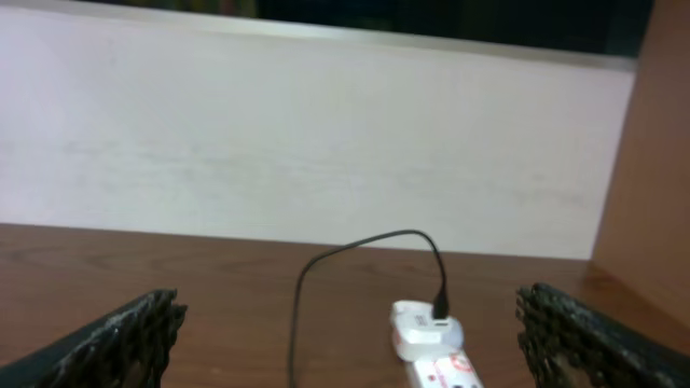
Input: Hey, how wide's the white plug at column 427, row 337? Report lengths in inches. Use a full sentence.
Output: A grasp on the white plug at column 427, row 337 requires a jaw opening of about 2.7 in.
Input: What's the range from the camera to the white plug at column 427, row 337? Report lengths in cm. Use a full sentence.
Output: The white plug at column 427, row 337 sits 34.5 cm from the camera.
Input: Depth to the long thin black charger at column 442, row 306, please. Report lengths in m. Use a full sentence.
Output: Measured from the camera, the long thin black charger at column 442, row 306 is 0.363 m away.
